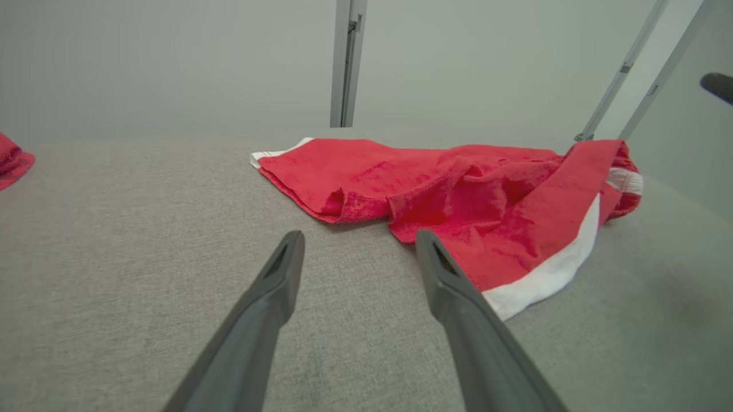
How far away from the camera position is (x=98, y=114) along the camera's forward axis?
0.52 metres

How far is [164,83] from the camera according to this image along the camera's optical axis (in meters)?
0.54

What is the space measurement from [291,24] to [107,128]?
428mm

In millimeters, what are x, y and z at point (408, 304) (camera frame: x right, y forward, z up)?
(26, 182, -56)

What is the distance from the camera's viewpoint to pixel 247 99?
24.01 inches

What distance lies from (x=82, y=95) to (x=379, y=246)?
664mm

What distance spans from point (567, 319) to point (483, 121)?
81.7 cm

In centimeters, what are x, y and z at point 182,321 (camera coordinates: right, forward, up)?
(-10.2, 15.2, -5.7)

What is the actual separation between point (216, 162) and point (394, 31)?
1.837ft

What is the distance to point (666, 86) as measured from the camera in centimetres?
84.2

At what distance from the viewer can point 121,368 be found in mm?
130

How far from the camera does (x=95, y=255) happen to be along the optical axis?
17.6 centimetres

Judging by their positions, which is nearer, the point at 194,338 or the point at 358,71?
the point at 194,338

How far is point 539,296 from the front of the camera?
198 millimetres

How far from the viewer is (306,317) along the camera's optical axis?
0.541 feet

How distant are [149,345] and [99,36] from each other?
0.61 meters

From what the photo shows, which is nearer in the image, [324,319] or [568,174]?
[324,319]

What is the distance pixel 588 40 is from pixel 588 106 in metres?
0.26

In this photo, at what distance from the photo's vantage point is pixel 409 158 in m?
0.28

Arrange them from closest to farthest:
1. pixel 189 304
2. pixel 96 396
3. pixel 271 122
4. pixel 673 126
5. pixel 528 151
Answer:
pixel 96 396 → pixel 189 304 → pixel 528 151 → pixel 271 122 → pixel 673 126

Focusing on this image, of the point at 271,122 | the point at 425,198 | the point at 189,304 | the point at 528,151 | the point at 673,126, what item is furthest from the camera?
the point at 673,126

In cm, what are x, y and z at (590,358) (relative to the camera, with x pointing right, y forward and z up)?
(14.8, 17.9, -9.3)
